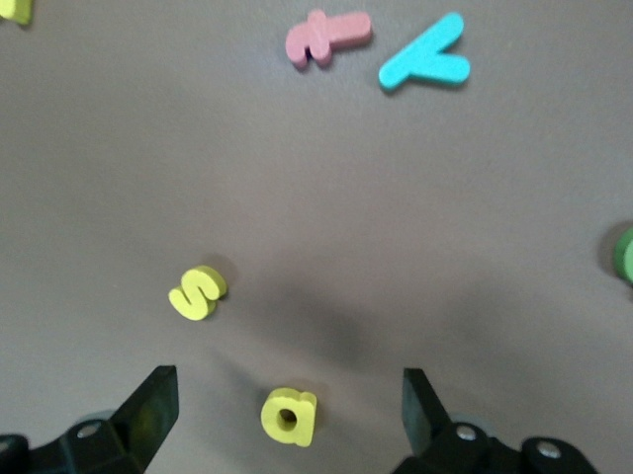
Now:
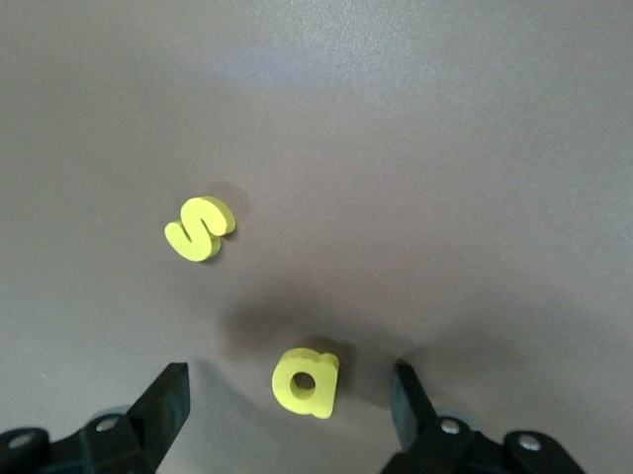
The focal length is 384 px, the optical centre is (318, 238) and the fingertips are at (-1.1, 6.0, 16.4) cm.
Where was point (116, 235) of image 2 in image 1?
[128, 298]
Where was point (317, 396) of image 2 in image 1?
[299, 428]
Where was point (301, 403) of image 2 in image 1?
[285, 434]
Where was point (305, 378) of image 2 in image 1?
[288, 413]
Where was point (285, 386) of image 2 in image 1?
[272, 420]
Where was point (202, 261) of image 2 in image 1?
[200, 319]
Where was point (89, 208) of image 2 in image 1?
[105, 277]
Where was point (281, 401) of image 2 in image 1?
[269, 433]
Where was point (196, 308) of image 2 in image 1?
[196, 356]
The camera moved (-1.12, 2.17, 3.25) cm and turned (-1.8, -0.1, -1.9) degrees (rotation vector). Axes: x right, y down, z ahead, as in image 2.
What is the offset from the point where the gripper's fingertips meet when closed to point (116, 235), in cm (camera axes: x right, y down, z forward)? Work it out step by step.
In image 1: (128, 298)
Lens distortion: small
Corrected for the turn = (128, 298) rotated by (1.8, 0.1, 1.9) degrees = (128, 279)
Shift in y = 279 - 235 = 44 px
Pixels from centre = 279 - 238 = 41 px
Depth = (focal length · move down - pixels from centre · move ahead) / shift = (384 · 2.17 - 41 · 3.25) / 44 = (833.28 - 133.25) / 44 = 700.03 / 44 = 15.9 cm
Right of the camera = (x - centre x) · depth / focal length = (116 - 318) · 15.9 / 384 = -8.4 cm
Down from the camera = (y - centre y) · depth / focal length = (235 - 238) · 15.9 / 384 = -0.1 cm
From the fingertips = (right, down, depth) - fingertips = (-8.4, -0.1, 15.9) - (-1.1, 6.0, 16.4) = (-7.3, -6.1, -0.5) cm
Between the fingers? no
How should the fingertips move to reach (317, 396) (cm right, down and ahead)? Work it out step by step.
In image 1: (299, 428)
Lens distortion: small
Corrected for the turn = (299, 428) rotated by (1.8, 0.1, 1.9) degrees = (294, 412)
Shift in x = 294 - 317 = -23 px
Pixels from centre = 294 - 318 = -24 px
Depth = (focal length · move right - pixels from centre · move ahead) / shift = (384 · (-1.12) - (-24) · 3.25) / (-23) = (-430.08 - (-78)) / (-23) = -352.08 / (-23) = 15.3 cm
Right of the camera = (x - centre x) · depth / focal length = (317 - 318) · 15.3 / 384 = 0.0 cm
Down from the camera = (y - centre y) · depth / focal length = (396 - 238) · 15.3 / 384 = 6.3 cm
From the fingertips = (right, down, depth) - fingertips = (0.0, 6.3, 15.3) - (-1.1, 6.0, 16.4) = (1.1, 0.3, -1.1) cm
Between the fingers? yes
